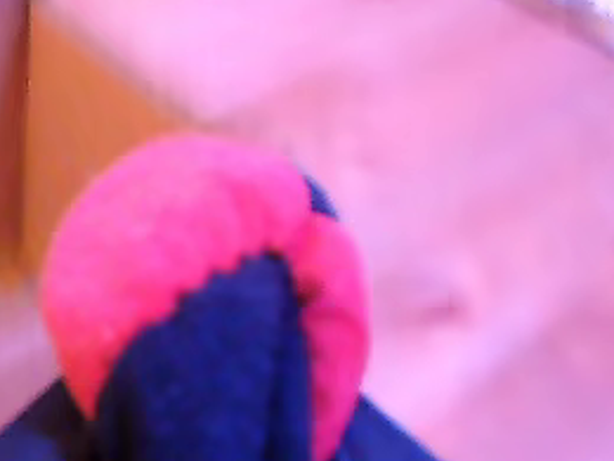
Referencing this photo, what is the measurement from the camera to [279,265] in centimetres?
9.1

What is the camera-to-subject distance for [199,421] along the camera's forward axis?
8.2 cm

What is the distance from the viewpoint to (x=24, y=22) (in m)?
0.298

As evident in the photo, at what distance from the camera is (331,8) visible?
0.640 metres

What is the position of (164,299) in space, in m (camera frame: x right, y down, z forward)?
(-0.011, 0.006, 0.086)

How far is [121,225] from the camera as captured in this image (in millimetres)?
89

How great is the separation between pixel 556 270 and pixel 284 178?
432 millimetres

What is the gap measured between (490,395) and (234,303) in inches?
14.80

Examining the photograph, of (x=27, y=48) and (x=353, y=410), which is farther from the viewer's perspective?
(x=27, y=48)

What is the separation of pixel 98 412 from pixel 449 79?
0.536m

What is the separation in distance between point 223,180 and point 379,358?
365 mm

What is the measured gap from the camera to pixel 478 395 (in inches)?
17.60

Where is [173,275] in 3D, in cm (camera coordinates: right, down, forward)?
(-1.1, 0.4, 8.6)

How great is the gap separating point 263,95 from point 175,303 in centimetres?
48.5

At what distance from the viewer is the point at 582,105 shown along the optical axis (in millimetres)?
614

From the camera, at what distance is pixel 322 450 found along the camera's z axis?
9.6cm

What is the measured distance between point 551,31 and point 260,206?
0.606 m

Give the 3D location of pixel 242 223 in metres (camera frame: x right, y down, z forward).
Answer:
(-0.005, -0.001, 0.090)

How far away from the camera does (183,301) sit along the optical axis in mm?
86
